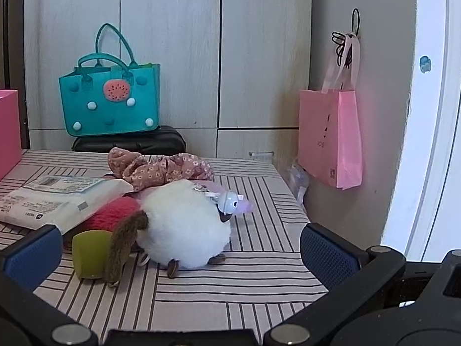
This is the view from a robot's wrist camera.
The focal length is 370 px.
Does the white plush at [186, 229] have a width smaller than 3.3 centimetres? Return JSON.
Answer: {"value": false}
Left or right: which way does the white plush travel to reach the patterned cloth at [263, 283] in this shot? Return JSON.
Answer: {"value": "right"}
Which direction on screen, down or up, brings the patterned cloth at [263, 283] to the white plush? Return JSON.
Answer: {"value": "up"}
